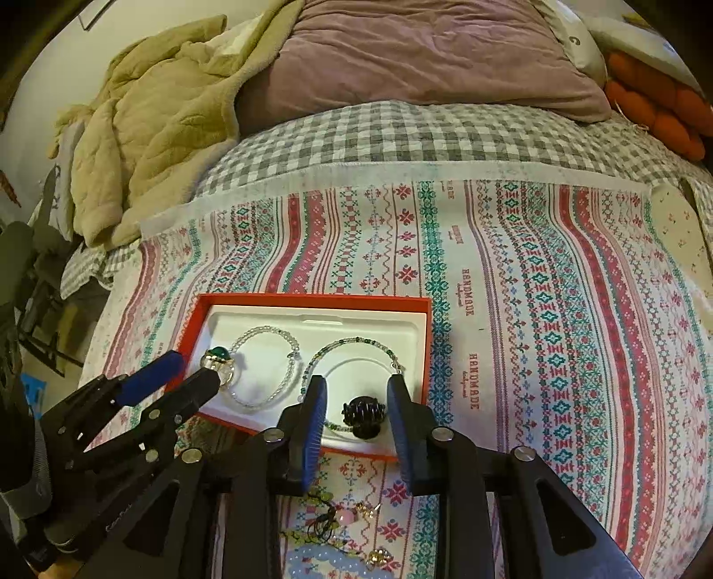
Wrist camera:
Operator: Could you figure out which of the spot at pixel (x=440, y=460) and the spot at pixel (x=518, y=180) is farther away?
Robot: The spot at pixel (x=518, y=180)
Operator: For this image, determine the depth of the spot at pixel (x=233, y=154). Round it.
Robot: 38 centimetres
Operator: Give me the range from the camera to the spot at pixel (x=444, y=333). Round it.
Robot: 20 centimetres
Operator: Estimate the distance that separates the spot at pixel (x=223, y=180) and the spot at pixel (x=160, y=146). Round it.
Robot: 26 centimetres
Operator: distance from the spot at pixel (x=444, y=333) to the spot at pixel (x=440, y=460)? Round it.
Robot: 14 centimetres
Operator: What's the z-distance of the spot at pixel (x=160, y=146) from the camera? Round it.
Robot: 38 centimetres
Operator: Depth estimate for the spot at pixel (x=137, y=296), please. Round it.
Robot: 35 centimetres
